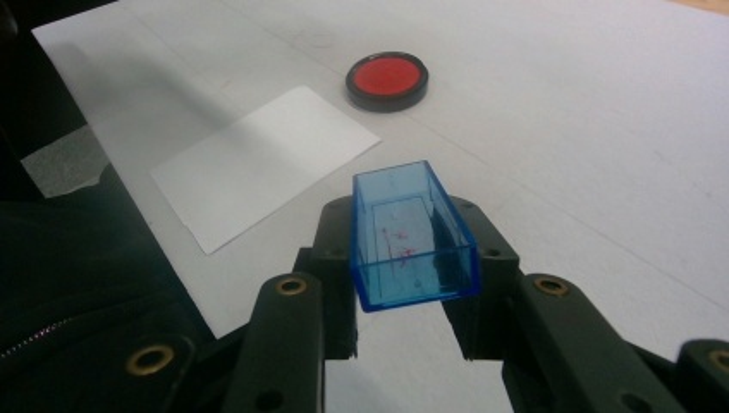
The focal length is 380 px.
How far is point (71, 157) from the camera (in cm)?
120.2
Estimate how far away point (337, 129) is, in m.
0.294
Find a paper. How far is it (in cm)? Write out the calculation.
Position in the image: (231, 179)
Opposite edges: (177, 214), (336, 108)
Apparent size = √((336 − 177)² + (214 − 108)²) = 191 px
Real size ≈ 14.6 cm
Distance = focal length × real size / apparent size = 380 × 14.6 / 191 = 29.0 cm
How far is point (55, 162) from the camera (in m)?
1.192
